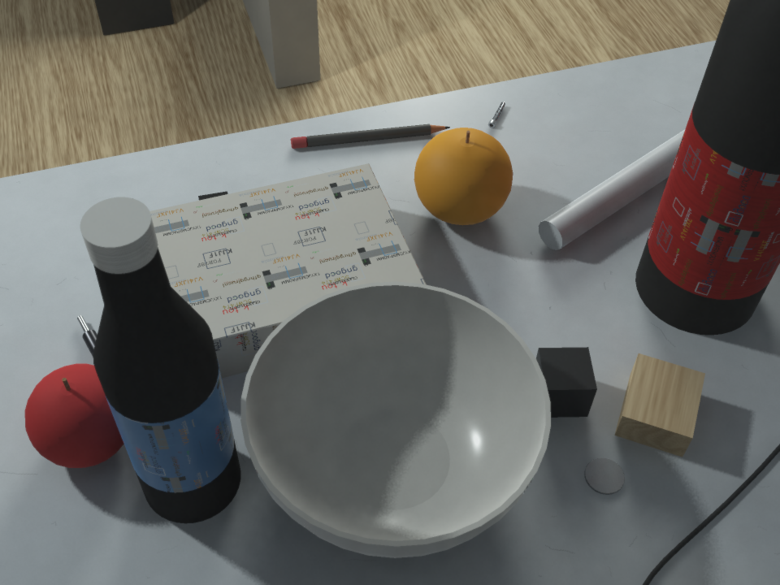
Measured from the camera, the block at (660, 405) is 23.4 in away.
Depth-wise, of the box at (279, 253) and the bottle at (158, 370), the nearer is the bottle.
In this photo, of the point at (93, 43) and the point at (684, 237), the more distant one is the point at (93, 43).
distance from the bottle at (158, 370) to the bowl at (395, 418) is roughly 7.9 in
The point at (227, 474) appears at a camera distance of 21.6 in.
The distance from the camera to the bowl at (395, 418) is 23.9 in.
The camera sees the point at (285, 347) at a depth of 22.8 in.
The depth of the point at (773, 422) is 24.2 in.
